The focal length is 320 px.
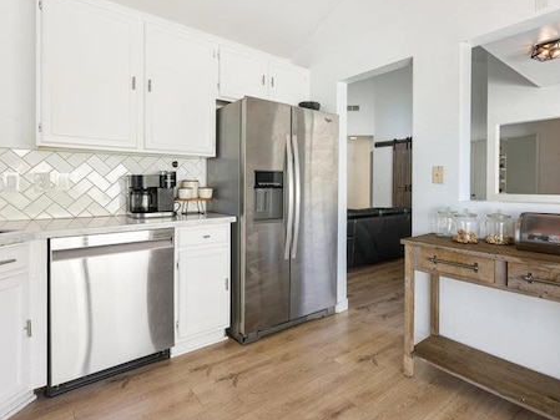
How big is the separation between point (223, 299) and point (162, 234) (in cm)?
71

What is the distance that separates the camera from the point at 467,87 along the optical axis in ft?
6.74

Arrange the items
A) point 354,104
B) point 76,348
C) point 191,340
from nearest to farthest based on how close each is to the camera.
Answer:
1. point 76,348
2. point 191,340
3. point 354,104

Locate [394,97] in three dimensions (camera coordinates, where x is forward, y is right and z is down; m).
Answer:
(7.02, 2.71, -2.63)

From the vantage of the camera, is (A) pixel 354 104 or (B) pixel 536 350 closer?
(B) pixel 536 350

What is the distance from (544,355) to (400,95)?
635 cm

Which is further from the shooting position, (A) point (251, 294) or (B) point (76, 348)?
(A) point (251, 294)

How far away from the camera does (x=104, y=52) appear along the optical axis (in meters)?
2.30

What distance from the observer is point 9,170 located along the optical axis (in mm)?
2382

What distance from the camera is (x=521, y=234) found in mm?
1551

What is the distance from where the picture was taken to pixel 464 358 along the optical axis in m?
1.92

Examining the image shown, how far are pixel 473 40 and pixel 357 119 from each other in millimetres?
5421

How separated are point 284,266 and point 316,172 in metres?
0.86

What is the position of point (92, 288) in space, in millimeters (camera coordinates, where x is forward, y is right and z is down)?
(2088, -1084, 455)

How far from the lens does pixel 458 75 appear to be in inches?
79.6

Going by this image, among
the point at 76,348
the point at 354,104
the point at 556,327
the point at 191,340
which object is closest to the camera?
the point at 556,327

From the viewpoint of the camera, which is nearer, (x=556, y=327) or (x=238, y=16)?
(x=556, y=327)

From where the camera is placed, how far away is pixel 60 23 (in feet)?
7.06

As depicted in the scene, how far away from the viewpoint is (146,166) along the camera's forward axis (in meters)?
2.84

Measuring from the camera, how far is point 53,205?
251cm

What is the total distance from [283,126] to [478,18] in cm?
157

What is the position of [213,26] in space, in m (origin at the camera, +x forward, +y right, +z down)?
(2.84, -0.57, -1.64)

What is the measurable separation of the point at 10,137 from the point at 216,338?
2.00 m
